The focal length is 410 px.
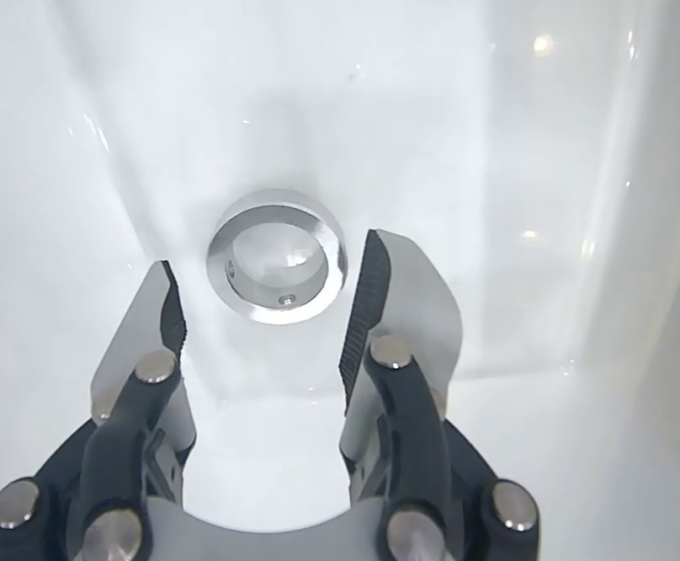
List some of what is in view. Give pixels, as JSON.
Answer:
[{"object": "metal ring", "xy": [275, 256]}]

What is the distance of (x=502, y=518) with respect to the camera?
2.90 inches

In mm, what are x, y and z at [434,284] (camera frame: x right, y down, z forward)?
(23, 2, 105)

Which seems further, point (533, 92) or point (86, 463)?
point (533, 92)

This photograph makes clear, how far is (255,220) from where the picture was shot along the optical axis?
0.449 feet

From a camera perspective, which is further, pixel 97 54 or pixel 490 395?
pixel 490 395

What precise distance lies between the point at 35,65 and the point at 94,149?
3.1cm

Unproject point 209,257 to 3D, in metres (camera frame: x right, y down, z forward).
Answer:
(-0.047, -0.007, 0.143)

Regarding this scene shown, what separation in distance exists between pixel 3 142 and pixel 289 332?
0.421 ft

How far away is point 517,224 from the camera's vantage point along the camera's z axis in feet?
0.50

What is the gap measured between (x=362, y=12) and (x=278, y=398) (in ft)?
0.53

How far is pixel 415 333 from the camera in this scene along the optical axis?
0.320 ft

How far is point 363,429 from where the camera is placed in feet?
0.30

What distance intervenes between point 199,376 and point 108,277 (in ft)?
0.20

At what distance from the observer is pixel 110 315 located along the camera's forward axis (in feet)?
0.54

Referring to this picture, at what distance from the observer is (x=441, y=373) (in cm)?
9.4

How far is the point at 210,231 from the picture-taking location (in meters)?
0.15

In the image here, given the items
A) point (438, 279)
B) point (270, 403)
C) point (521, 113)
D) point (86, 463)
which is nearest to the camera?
point (86, 463)
